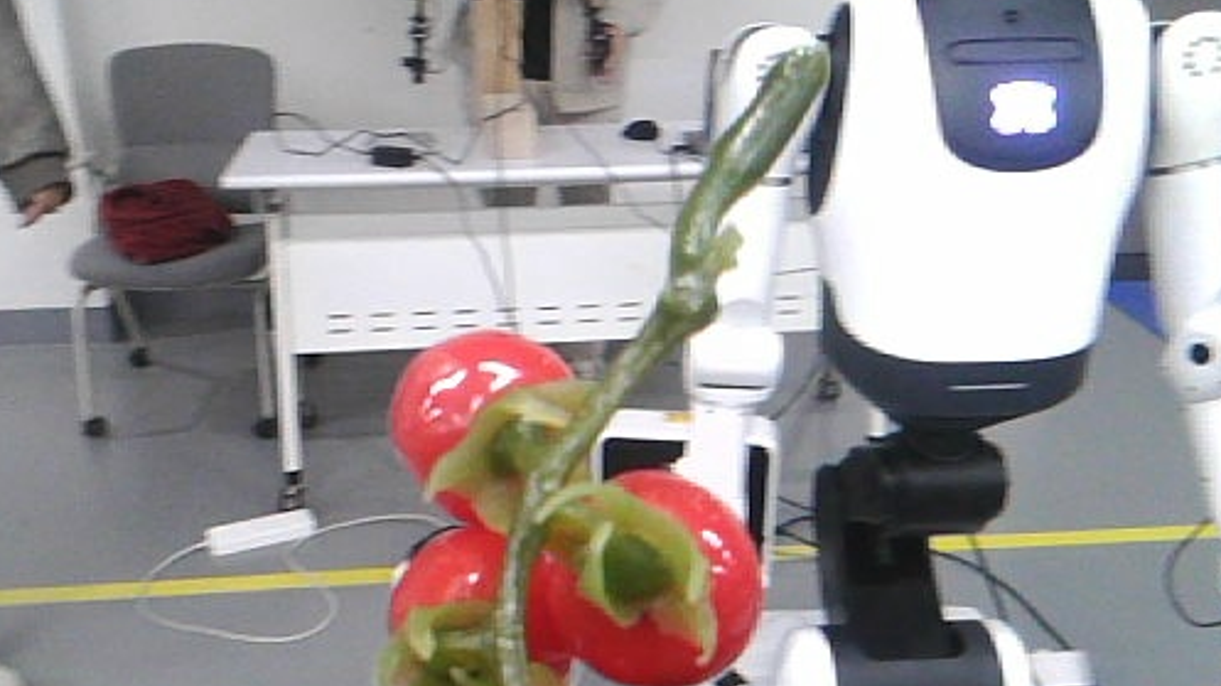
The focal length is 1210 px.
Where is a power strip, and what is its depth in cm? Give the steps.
Pixel: (286, 524)
Edge pixels: (204, 543), (315, 521)
Span in pixels = √((315 - 204)² + (543 - 521)²) = 113 px
Physical span ≈ 24.2 cm
Depth = focal length · physical span / span in pixels = 1210 · 24.2 / 113 = 259.1 cm
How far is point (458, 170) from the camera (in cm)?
255.0
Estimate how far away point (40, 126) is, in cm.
183.3
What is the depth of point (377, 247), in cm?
271.2
